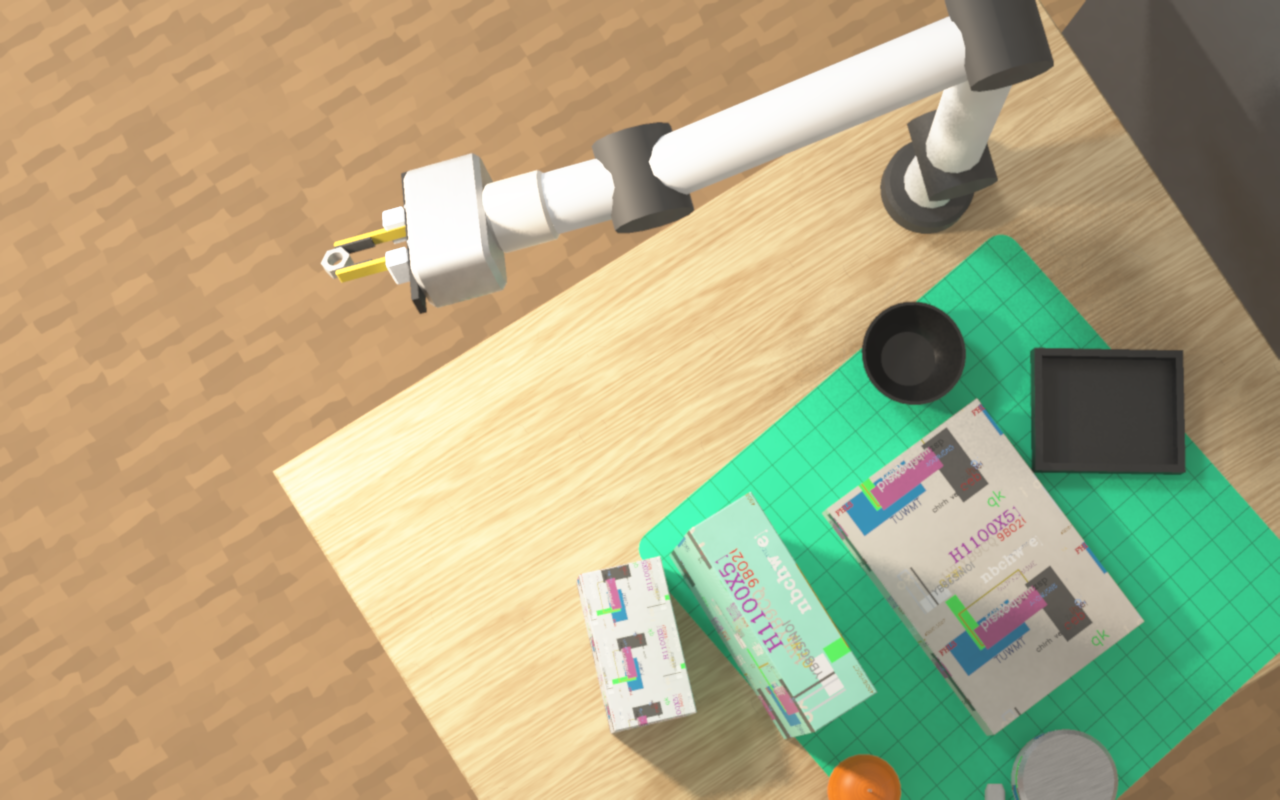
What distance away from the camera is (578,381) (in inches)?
96.43

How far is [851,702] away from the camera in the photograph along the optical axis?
2204 millimetres

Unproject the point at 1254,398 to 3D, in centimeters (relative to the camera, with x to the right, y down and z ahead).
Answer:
(53.2, -0.1, 248.3)

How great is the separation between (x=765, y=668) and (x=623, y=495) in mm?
245

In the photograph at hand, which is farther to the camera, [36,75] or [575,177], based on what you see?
[36,75]

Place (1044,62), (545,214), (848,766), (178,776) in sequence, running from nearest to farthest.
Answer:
1. (1044,62)
2. (545,214)
3. (848,766)
4. (178,776)

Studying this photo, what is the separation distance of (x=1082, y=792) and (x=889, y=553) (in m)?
0.255

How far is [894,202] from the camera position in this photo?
245.4 cm

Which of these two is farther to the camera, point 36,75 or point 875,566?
point 36,75

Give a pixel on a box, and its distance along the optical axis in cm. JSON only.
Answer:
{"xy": [635, 644], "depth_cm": 234.7}

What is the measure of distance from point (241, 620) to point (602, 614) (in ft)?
2.920

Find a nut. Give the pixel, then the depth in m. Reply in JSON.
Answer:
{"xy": [333, 258], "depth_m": 2.118}

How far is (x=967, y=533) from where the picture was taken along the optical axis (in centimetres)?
241.5

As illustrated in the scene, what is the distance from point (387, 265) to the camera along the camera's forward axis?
2.084 m

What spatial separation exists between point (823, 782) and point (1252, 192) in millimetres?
724

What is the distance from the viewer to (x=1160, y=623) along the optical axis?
244.9cm

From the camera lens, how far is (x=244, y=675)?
123.23 inches

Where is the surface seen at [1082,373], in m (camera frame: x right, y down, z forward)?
(0.382, -0.023, 2.473)

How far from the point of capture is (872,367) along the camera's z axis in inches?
96.54
